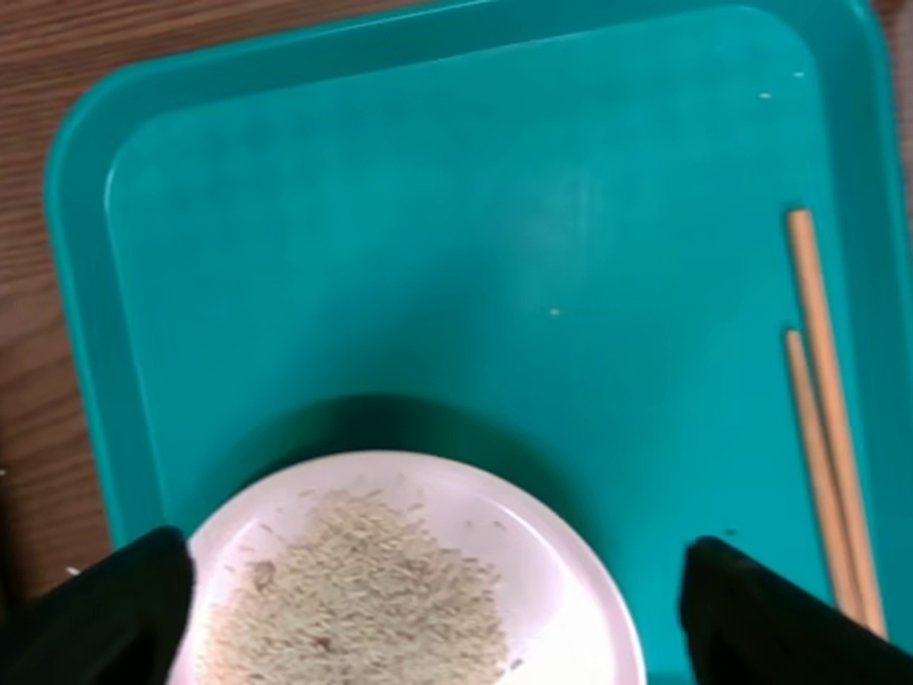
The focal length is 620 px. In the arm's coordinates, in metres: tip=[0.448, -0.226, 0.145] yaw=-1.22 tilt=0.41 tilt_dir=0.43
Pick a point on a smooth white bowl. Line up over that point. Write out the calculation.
Smooth white bowl: pixel (571, 630)
Going straight down, the gripper lands at: (449, 415)
Error right in the picture ≈ 0.046 m
Error up in the picture ≈ -0.078 m
Picture right, in the arm's axes = (cos(yaw), sin(yaw)) = (cos(-1.22), sin(-1.22)) = (0.344, -0.939)
Picture up, in the arm's axes = (-sin(yaw), cos(yaw)) = (0.939, 0.344)
Move = error right × picture right + error up × picture up = 0.046 × (0.344, -0.939) + (-0.078) × (0.939, 0.344) = (-0.057, -0.070) m
Goal = tip + move = (0.448, -0.226) + (-0.057, -0.070) = (0.391, -0.296) m
Distance to move = √((-0.057)² + (-0.070)²) = 0.090 m
Lined up before the move (within 0.02 m)? 0.090 ≥ 0.02, so no
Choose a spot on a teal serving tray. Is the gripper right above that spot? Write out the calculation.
Teal serving tray: pixel (419, 215)
Going straight down, the gripper lands at: (449, 415)
Error right in the picture ≈ -0.012 m
Error up in the picture ≈ 0.076 m
Picture right, in the arm's axes = (cos(yaw), sin(yaw)) = (cos(-1.22), sin(-1.22)) = (0.344, -0.939)
Picture up, in the arm's axes = (-sin(yaw), cos(yaw)) = (0.939, 0.344)
Move = error right × picture right + error up × picture up = -0.012 × (0.344, -0.939) + 0.076 × (0.939, 0.344) = (0.067, 0.037) m
Goal = tip + move = (0.448, -0.226) + (0.067, 0.037) = (0.515, -0.189) m
Distance to move = √(0.067² + 0.037²) = 0.077 m
Lined up (within 0.02 m)? 0.077 ≥ 0.02, so no
